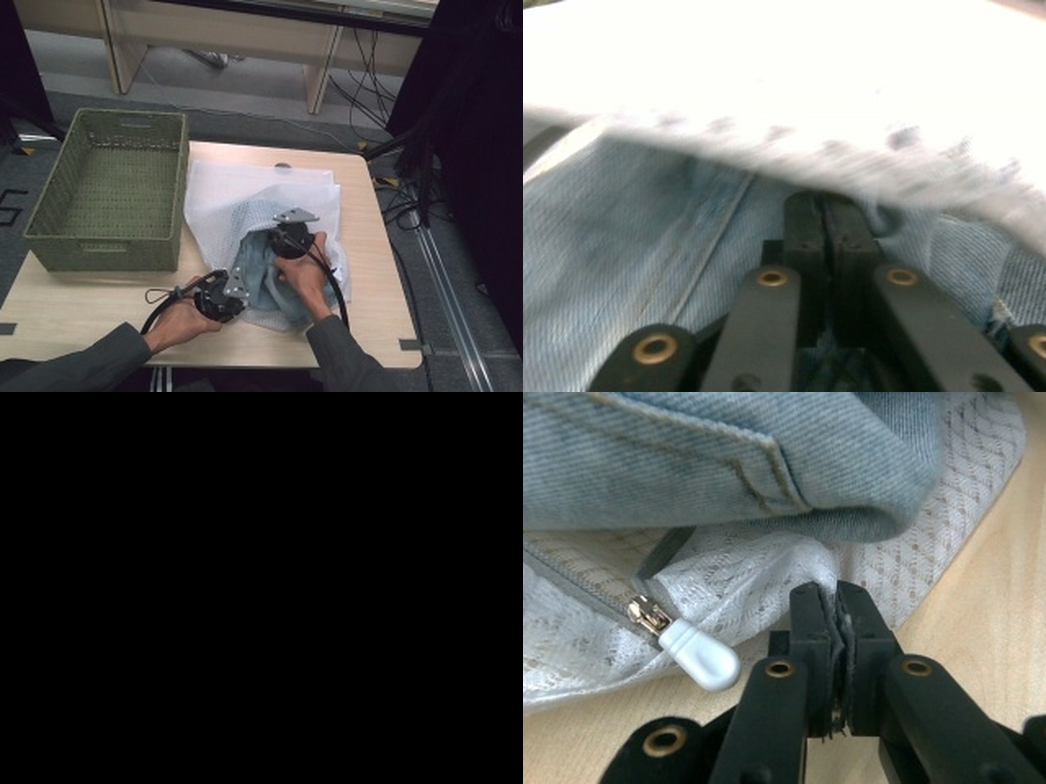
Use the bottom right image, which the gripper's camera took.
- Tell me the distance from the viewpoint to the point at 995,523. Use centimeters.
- about 12.2 cm
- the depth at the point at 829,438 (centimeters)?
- about 7.0 cm
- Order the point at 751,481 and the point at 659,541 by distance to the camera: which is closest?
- the point at 751,481
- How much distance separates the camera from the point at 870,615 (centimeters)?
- about 8.2 cm
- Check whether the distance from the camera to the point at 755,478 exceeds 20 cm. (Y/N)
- N
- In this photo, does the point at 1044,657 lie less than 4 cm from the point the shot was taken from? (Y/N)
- N
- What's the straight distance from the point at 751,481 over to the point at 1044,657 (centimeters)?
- about 10.3 cm
